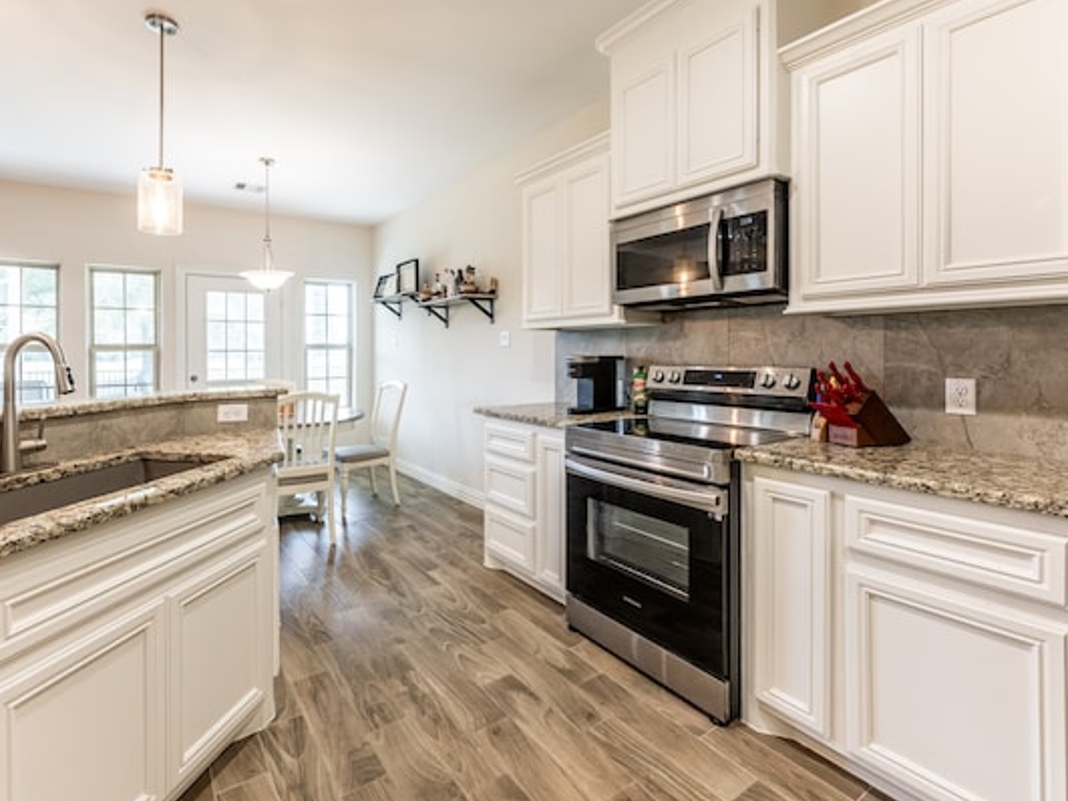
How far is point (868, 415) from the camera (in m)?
1.80
